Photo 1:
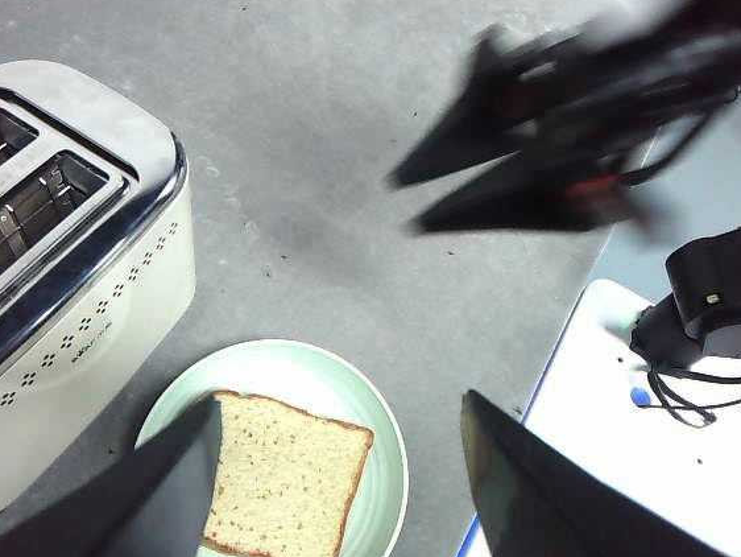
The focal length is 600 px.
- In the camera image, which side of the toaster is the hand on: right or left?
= right
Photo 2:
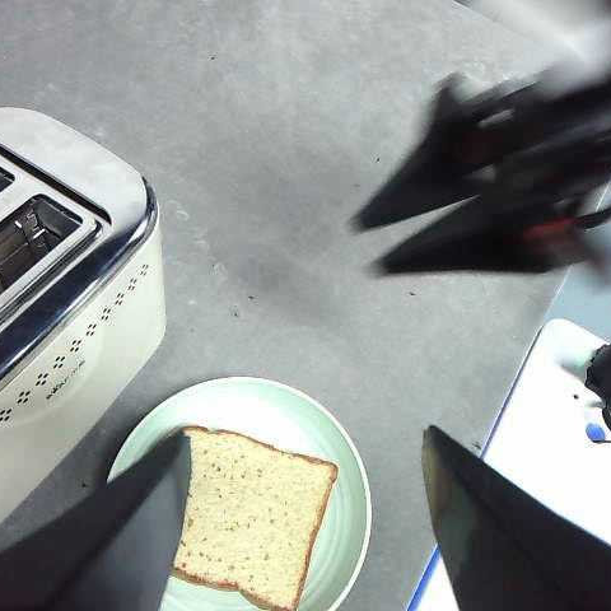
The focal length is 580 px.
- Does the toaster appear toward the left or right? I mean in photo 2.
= left
